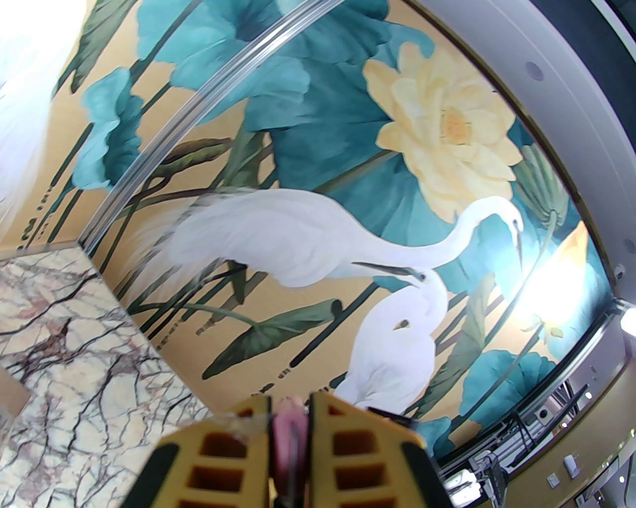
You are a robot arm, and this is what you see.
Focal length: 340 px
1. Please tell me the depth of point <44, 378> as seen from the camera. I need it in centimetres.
37.4
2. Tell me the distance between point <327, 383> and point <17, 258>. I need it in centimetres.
69.1
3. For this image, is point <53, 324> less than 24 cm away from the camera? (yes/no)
No.
